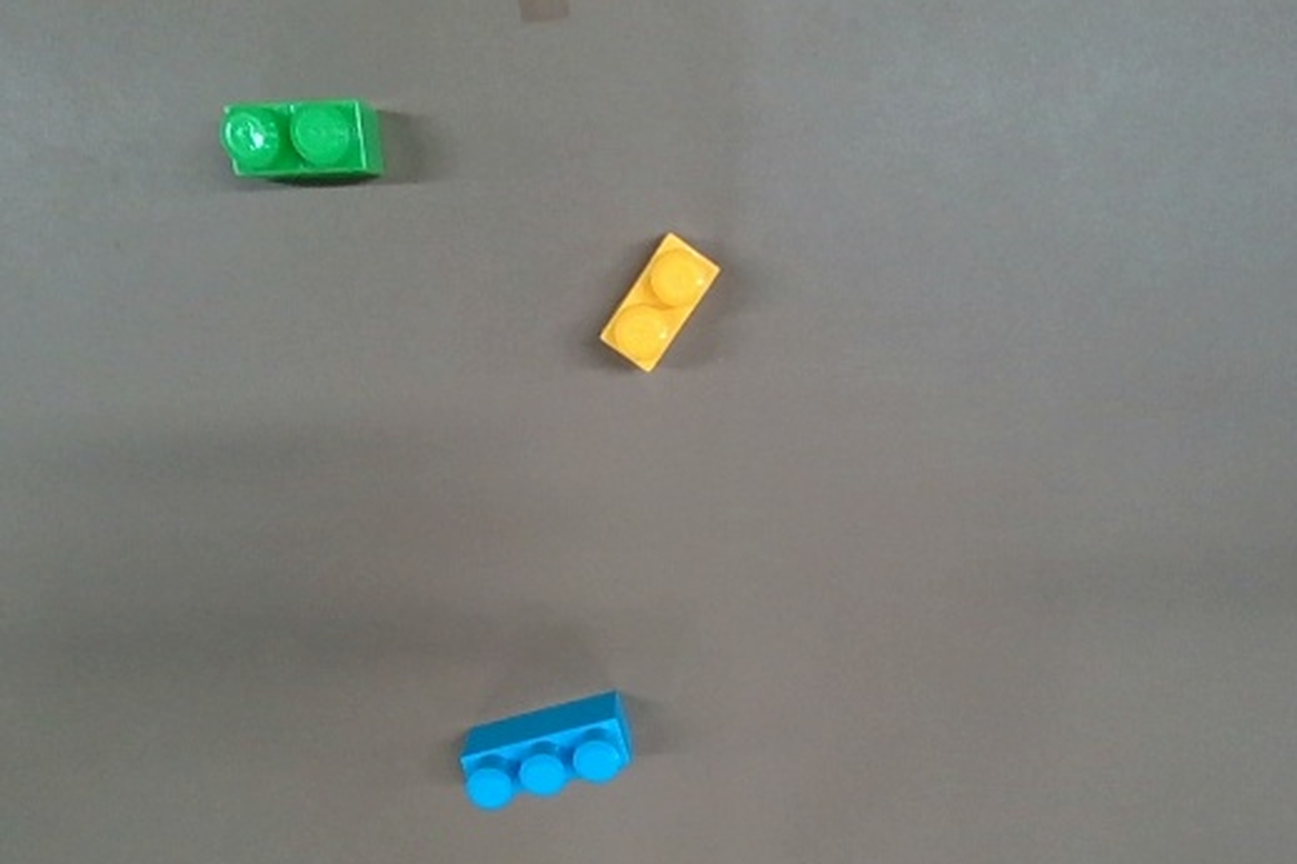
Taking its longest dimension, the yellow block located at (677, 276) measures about 6 cm.
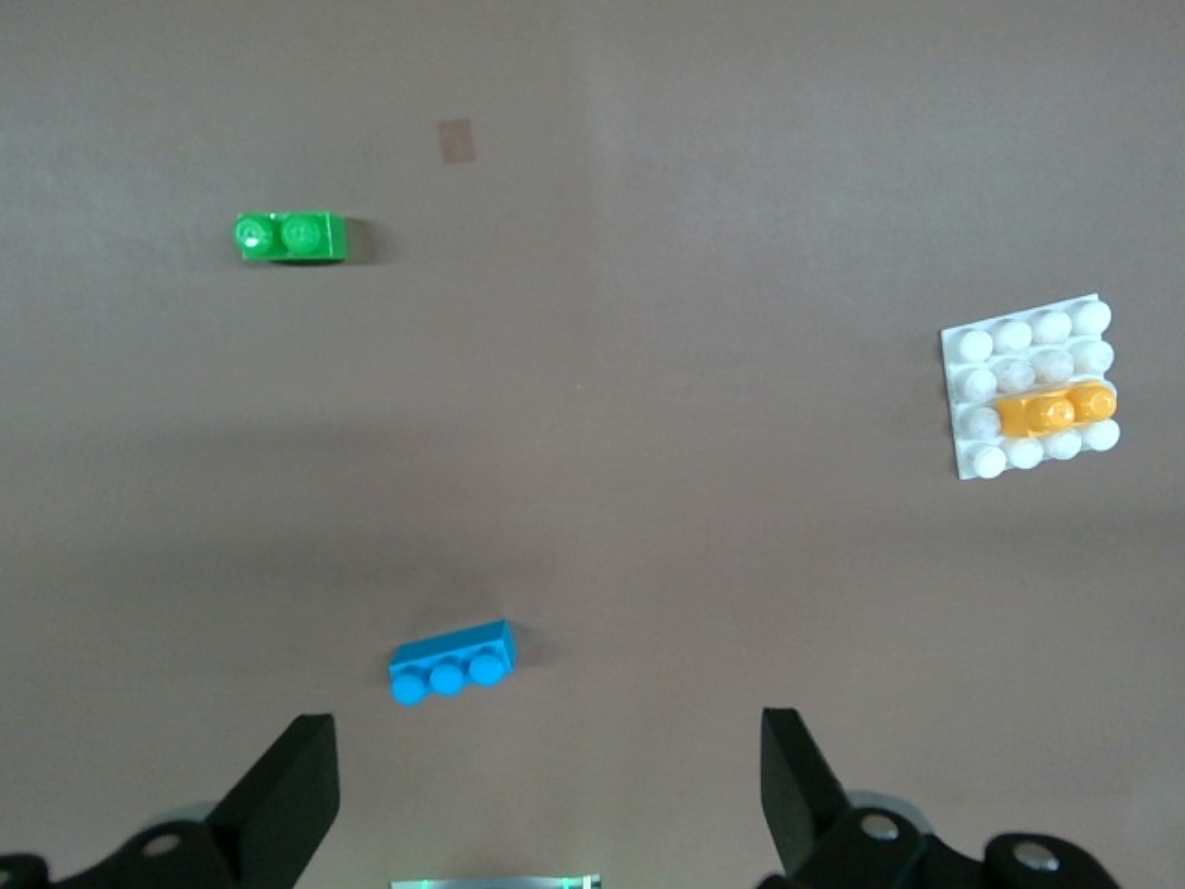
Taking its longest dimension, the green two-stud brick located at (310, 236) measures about 7 cm.
